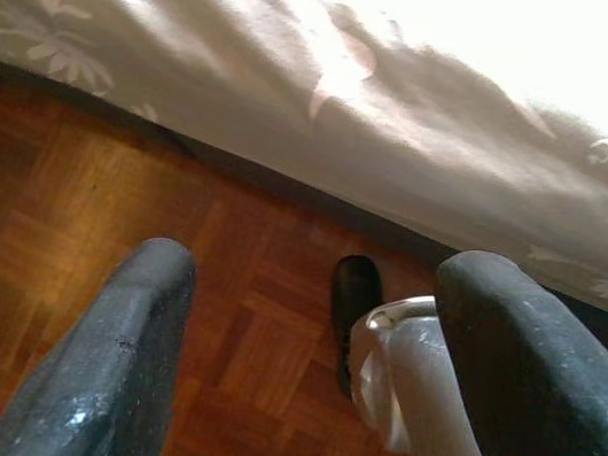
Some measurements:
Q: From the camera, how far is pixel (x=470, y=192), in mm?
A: It's roughly 272 mm from the lens.
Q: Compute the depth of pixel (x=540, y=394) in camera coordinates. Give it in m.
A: Somewhere near 0.065 m.
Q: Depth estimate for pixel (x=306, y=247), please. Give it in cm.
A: About 67.2 cm from the camera.
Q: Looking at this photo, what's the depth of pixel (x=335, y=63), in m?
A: Roughly 0.255 m.
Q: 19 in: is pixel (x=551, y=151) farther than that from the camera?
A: Nope.
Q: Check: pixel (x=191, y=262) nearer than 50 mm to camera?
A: Nope.
